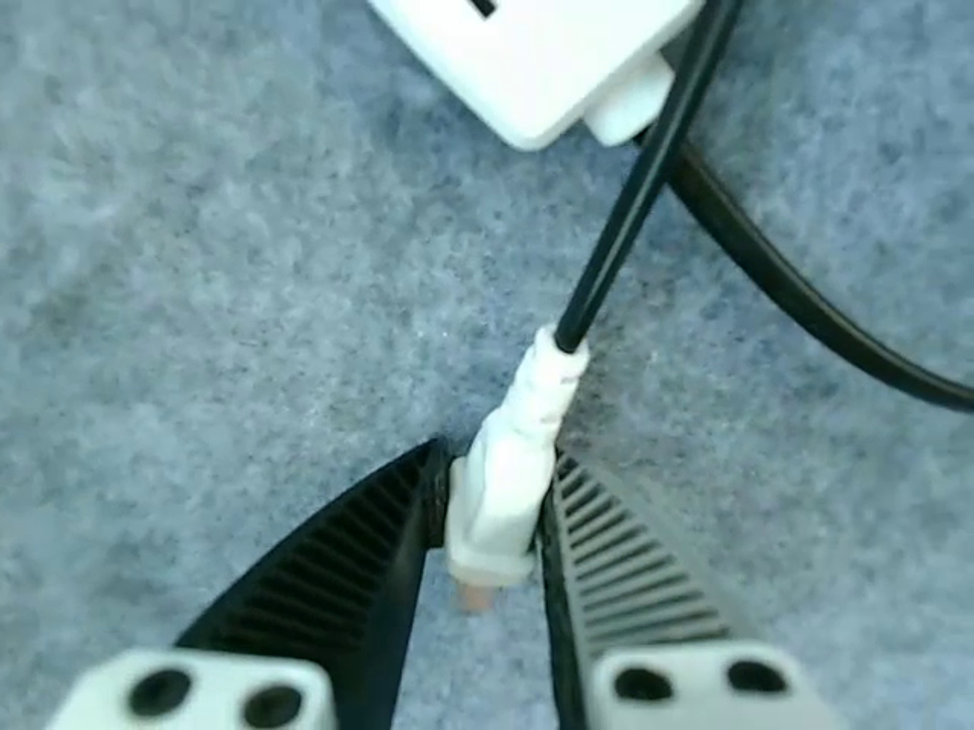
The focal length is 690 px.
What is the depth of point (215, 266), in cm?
10.2
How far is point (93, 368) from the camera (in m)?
0.110
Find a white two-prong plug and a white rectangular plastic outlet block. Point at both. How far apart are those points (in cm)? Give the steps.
White two-prong plug: pixel (502, 479), depth ≈ 10.4 cm
White rectangular plastic outlet block: pixel (528, 64), depth ≈ 7.3 cm
Gap in the image plane ≈ 4.9 cm
Depth gap = 10.4 - 7.3 = 3.1 cm
Total distance = sqrt(gap in the image plane^2 + depth gap^2) = sqrt(4.9^2 + 3.1^2) = 5.8 cm
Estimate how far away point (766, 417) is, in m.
0.119
